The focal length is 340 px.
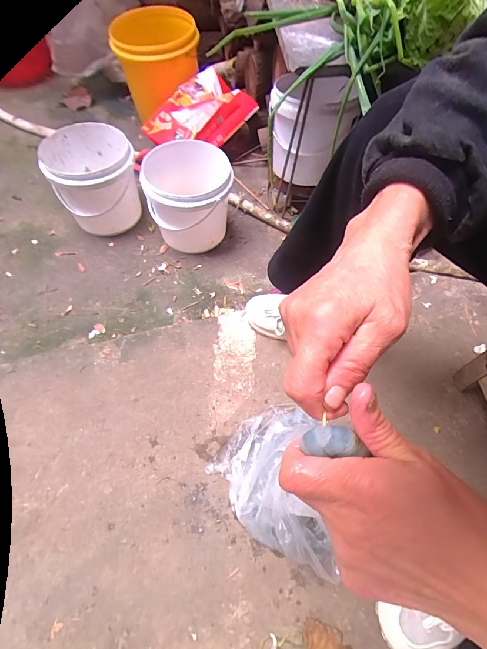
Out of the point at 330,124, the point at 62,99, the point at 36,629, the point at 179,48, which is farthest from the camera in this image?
the point at 62,99

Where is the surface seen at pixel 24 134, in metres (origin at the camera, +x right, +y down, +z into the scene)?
(-0.680, -0.590, 1.056)

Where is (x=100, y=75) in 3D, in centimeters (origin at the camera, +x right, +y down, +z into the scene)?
(-47.0, -81.7, 111.6)

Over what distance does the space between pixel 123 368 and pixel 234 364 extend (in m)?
0.229

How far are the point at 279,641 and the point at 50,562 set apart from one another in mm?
367

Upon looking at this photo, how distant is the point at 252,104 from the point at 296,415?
2.817 ft

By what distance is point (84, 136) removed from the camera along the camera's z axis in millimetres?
826

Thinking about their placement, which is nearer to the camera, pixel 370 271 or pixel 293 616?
pixel 370 271

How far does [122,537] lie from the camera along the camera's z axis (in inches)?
21.88

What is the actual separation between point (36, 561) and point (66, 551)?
0.044 meters

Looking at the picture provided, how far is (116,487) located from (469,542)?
569mm

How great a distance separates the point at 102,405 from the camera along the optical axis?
2.144ft

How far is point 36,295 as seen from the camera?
817 mm

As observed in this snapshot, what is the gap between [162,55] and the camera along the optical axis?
0.872m

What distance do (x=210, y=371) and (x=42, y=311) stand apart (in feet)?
1.422

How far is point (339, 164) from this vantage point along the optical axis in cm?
39.9

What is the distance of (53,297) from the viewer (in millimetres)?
822

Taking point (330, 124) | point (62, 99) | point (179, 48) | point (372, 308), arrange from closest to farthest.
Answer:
1. point (372, 308)
2. point (330, 124)
3. point (179, 48)
4. point (62, 99)

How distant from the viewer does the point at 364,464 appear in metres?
0.186

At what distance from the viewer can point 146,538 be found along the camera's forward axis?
55.5 centimetres

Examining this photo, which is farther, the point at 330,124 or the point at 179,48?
the point at 179,48

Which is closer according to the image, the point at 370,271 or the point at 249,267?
the point at 370,271

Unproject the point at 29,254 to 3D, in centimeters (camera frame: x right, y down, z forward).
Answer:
(-54.8, -17.8, 87.1)
